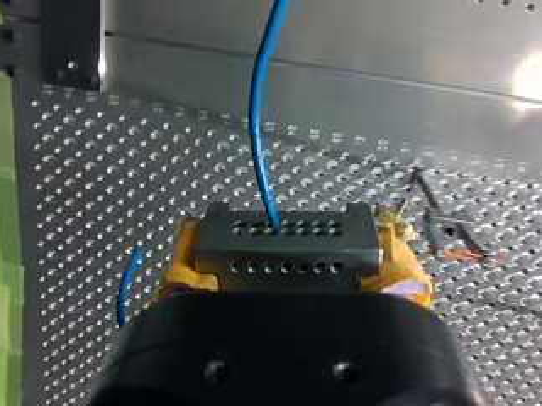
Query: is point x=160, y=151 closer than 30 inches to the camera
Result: Yes
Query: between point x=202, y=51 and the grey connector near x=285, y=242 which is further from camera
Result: point x=202, y=51
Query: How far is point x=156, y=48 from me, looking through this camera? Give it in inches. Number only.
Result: 17.2
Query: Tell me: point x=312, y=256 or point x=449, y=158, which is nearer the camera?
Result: point x=312, y=256
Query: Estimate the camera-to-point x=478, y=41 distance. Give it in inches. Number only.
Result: 15.8
